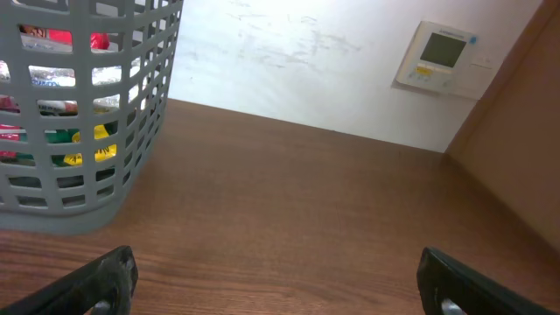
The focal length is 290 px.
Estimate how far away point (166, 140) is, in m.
0.452
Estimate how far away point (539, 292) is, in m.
0.369
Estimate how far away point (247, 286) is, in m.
0.274
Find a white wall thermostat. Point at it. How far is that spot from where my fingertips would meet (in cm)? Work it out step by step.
Where the fingertips would meet: pixel (276, 260), depth ≈ 9.5 cm
White wall thermostat: pixel (437, 57), depth ≈ 58.1 cm
Ahead = object depth − fingertip depth = 58.1 − 9.5 = 48.6 cm
Right of the fingertips ≈ 33.1 cm
Down from the fingertips ≈ -23.9 cm
Total distance = √(ahead² + right² + down²) = √(48.6² + 33.1² + (-23.9)²) = 63.5 cm
